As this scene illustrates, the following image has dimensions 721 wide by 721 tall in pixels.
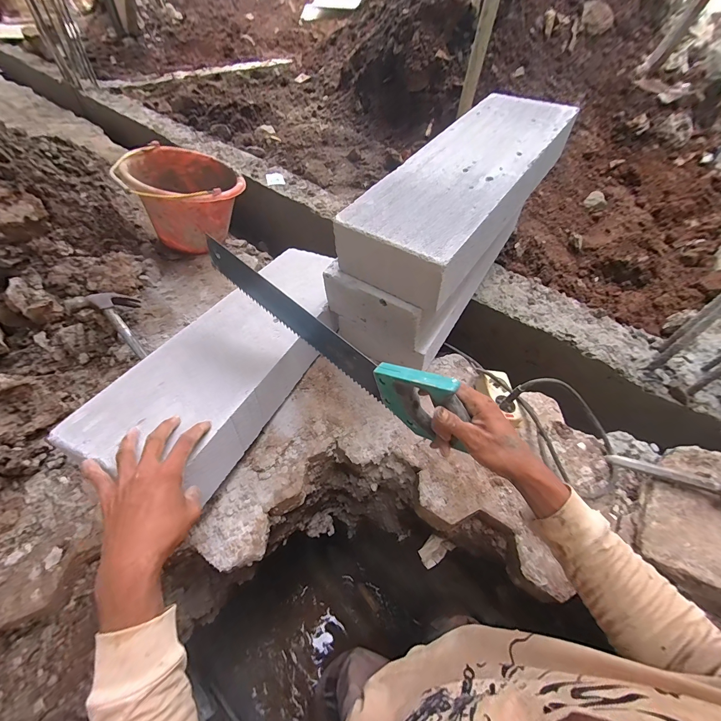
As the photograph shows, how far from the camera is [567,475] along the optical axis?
551 mm

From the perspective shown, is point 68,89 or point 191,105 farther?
point 68,89

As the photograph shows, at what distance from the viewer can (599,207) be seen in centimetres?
110.9

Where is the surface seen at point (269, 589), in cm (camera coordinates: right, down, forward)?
(-38.0, 96.0, 134.3)

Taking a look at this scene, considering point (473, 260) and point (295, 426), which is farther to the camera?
point (295, 426)

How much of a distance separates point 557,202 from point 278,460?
4.137ft

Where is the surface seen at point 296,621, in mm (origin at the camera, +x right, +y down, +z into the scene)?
(-256, 1052, 1293)

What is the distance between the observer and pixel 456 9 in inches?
47.77

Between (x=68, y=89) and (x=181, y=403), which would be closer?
(x=181, y=403)

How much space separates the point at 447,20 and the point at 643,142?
0.995 m

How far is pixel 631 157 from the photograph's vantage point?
137.0 centimetres

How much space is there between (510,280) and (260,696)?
1617 millimetres

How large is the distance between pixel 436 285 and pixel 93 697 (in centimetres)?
54.7

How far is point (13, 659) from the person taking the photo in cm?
41.6

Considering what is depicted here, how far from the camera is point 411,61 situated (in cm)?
129.4

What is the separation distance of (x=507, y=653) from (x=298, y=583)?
1242mm

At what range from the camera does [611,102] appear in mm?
1440

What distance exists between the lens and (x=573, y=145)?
1370 millimetres

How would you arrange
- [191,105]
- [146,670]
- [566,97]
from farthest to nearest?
[191,105], [566,97], [146,670]

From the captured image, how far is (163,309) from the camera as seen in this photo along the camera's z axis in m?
0.742

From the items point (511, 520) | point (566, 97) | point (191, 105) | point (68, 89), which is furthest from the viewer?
point (68, 89)

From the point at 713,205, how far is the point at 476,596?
1.686 m

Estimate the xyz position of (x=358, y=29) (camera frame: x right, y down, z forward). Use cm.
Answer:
(-1.5, -205.8, 199.2)
